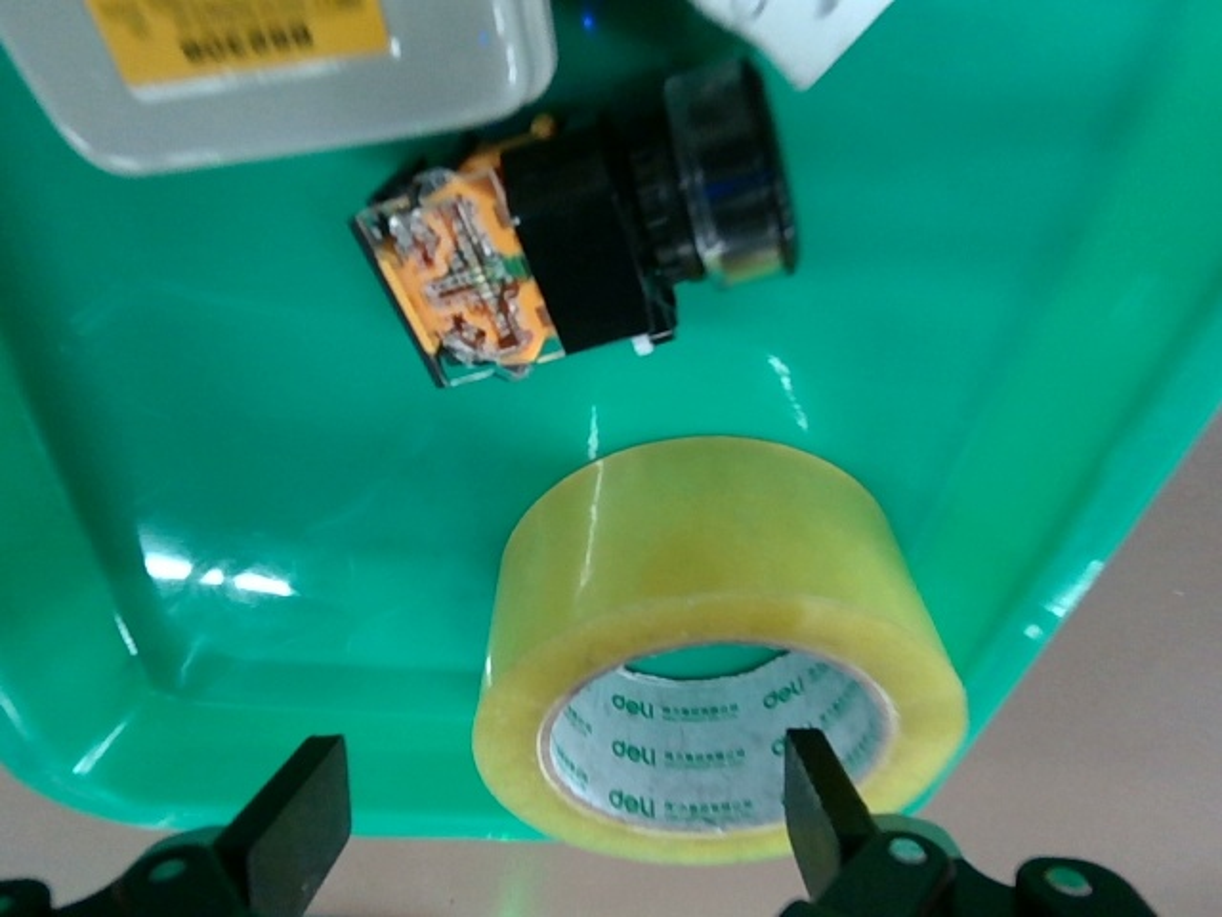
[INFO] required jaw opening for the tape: 10.4 centimeters
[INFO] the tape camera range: 15.2 centimeters
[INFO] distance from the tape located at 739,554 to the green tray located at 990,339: 6.9 centimeters
